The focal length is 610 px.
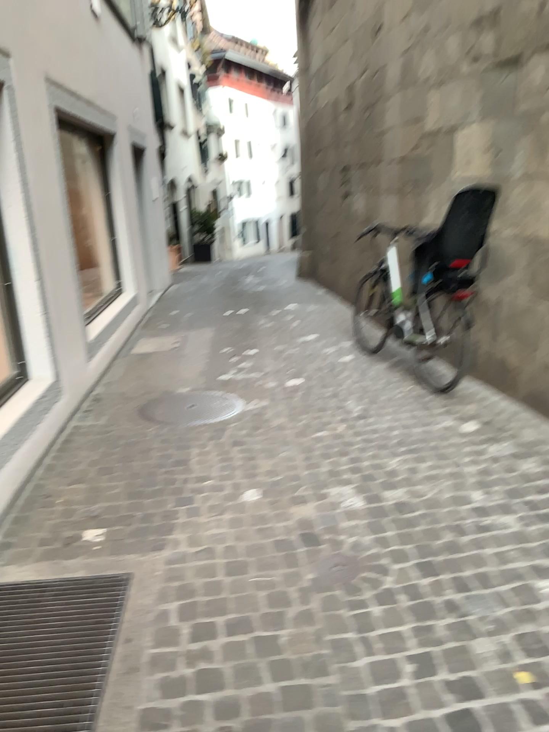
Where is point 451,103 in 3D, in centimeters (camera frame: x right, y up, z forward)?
(128, 189, 443)

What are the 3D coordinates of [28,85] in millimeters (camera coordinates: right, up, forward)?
(-1461, 1645, 3605)

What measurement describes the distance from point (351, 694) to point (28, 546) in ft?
5.12

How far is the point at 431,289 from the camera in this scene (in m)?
4.03

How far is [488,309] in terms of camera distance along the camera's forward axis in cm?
391

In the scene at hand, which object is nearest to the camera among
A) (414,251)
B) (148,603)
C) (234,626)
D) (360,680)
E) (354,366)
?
(360,680)

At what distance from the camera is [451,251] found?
380 cm

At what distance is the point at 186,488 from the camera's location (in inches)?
121

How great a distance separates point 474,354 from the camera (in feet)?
13.2

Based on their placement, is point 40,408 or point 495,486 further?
point 40,408

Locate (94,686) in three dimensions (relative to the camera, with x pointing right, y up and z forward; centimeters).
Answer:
(-56, -100, 190)

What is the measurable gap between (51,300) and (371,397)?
7.11ft

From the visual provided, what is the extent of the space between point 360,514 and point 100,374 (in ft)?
9.06

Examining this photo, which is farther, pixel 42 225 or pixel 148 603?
pixel 42 225

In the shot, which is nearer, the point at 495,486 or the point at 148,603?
the point at 148,603

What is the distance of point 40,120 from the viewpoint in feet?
12.4

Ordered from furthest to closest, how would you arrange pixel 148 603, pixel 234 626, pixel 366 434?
1. pixel 366 434
2. pixel 148 603
3. pixel 234 626

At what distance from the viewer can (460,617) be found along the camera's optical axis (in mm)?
2049

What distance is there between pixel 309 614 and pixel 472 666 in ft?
1.83

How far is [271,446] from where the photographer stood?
3.50m

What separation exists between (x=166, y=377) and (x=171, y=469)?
1630 millimetres

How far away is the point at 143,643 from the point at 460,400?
2.53m

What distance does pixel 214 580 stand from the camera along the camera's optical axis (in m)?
2.35
